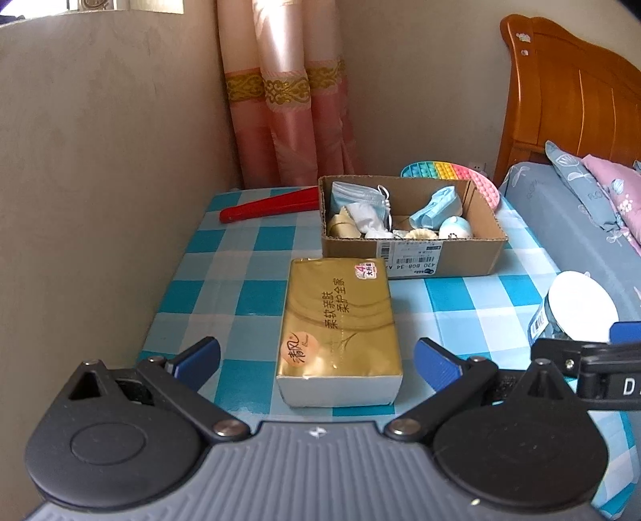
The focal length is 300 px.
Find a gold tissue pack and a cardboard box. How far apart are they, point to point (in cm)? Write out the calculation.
Gold tissue pack: pixel (339, 357), depth ≈ 21.5 cm
Cardboard box: pixel (450, 257), depth ≈ 32.3 cm
Difference in the image plane ≈ 16.0 cm
Depth difference = 32.3 - 21.5 = 10.8 cm
Straight-line distance = √(difference in the image plane² + depth difference²) = √(16.0² + 10.8²) = 19.3 cm
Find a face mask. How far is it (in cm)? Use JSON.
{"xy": [444, 205], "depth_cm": 37.1}
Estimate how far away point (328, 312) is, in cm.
24.6
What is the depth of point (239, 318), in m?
0.324
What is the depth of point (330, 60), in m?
0.511
